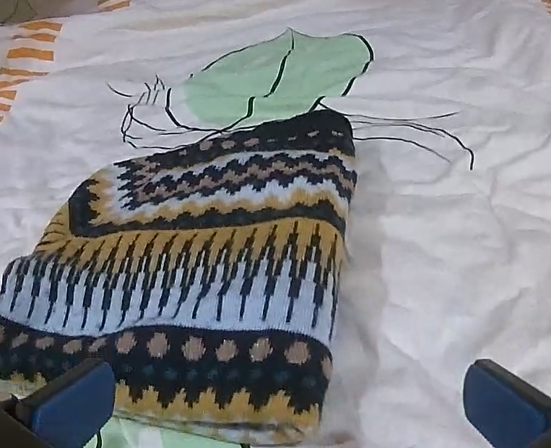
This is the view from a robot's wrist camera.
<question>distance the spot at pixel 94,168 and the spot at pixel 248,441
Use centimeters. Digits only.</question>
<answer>36.3</answer>
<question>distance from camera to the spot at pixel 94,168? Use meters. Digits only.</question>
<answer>0.513</answer>
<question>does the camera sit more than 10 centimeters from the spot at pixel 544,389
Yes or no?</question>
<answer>yes</answer>
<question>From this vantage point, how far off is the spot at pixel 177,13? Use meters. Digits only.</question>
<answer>0.779</answer>
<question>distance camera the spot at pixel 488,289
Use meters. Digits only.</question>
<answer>0.289</answer>
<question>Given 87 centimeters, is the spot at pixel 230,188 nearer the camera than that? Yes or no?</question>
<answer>yes</answer>
